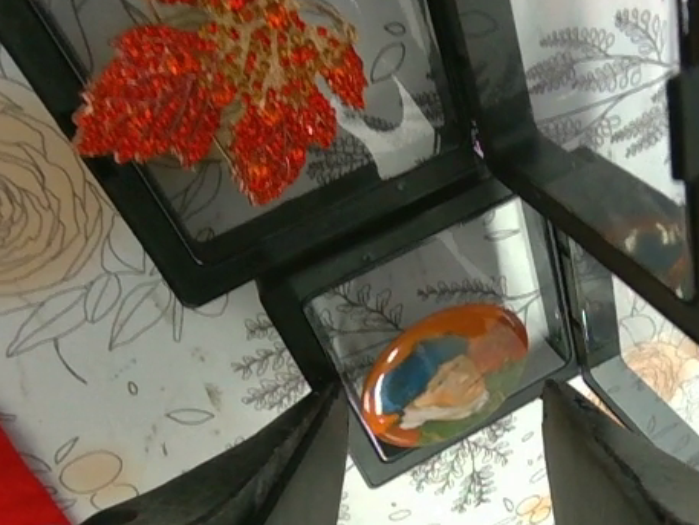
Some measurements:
- lens-to-small open black case seen at (328, 335) distance (cm): 15.4
- distance from camera to the oval brooch (cm): 14.9
- the red leaf brooch seen at (221, 57) depth from viewpoint (cm): 10.4
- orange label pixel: no orange label in this image
